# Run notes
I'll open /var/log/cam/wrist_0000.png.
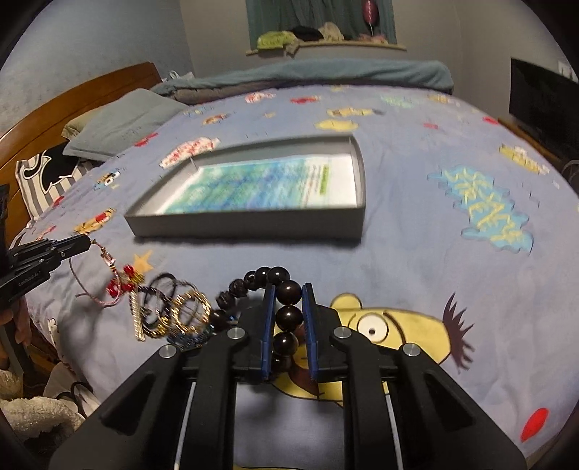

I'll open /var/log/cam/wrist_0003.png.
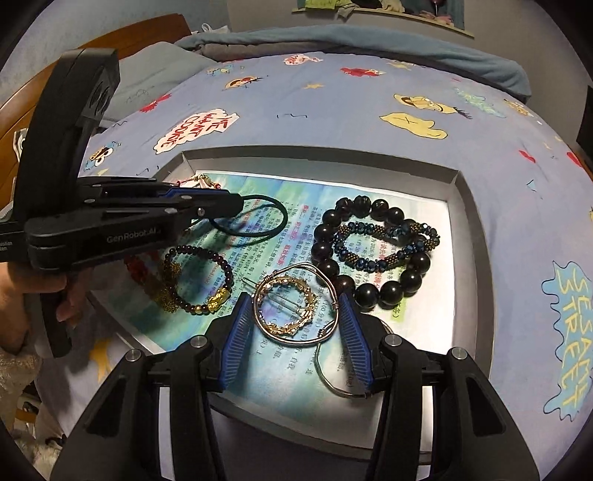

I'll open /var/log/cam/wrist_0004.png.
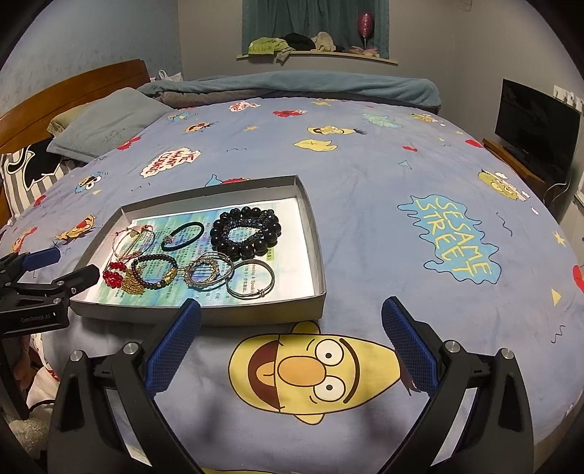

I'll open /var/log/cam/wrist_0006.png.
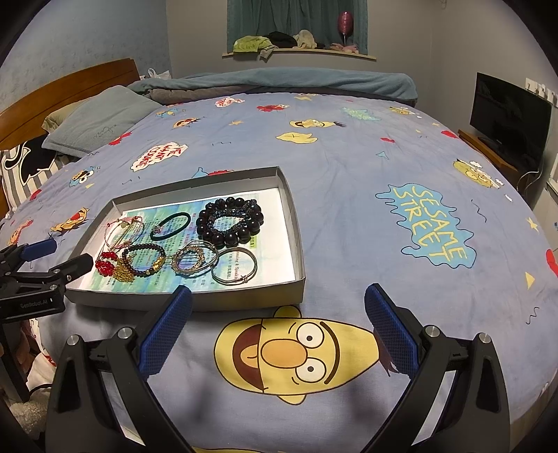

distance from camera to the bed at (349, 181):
31.5 centimetres
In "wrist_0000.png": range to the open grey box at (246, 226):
20.2 centimetres
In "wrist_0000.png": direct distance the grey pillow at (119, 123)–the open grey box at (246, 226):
108.9 centimetres
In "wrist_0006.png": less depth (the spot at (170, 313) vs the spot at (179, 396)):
The spot at (170, 313)
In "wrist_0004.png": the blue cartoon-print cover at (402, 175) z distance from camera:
35.3 centimetres
